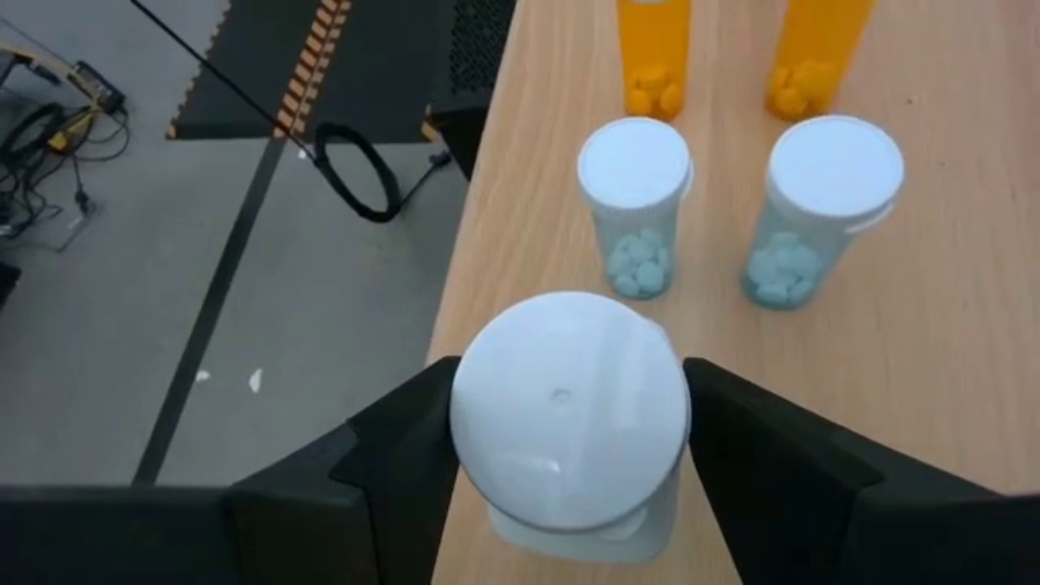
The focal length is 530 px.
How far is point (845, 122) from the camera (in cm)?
11.4
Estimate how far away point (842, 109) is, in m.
0.181
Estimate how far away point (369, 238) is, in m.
1.432
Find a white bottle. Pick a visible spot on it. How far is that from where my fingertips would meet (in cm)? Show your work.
Where the fingertips would meet: pixel (573, 389), depth ≈ 11.0 cm
White bottle: pixel (569, 413), depth ≈ 8.2 cm
Forward = object depth - fingertip depth = 8.2 - 11.0 = -2.8 cm
Right of the fingertips ≈ -0.3 cm
Down from the fingertips ≈ -0.1 cm
Distance = √(forward² + right² + down²) = √((-2.8)² + (-0.3)² + (-0.1)²) = 2.8 cm
